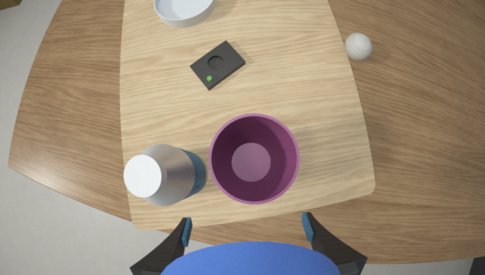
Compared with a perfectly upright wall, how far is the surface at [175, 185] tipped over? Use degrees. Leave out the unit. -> 28
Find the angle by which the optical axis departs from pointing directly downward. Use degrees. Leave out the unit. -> 8
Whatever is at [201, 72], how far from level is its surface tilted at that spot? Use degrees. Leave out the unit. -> 0
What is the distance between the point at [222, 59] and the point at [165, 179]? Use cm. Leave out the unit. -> 20
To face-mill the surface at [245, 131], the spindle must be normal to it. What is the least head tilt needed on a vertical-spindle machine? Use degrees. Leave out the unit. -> 84
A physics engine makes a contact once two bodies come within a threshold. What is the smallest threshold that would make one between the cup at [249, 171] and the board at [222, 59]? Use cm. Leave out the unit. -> 8
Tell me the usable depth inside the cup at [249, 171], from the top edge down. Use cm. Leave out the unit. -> 10
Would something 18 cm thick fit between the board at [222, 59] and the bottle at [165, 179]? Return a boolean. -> false
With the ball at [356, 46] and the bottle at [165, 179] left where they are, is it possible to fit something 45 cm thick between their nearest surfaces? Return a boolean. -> false
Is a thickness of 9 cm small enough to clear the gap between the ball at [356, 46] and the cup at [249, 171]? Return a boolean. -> true
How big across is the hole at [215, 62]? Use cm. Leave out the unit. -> 2
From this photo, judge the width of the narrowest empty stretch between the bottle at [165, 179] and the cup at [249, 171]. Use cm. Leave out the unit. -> 2
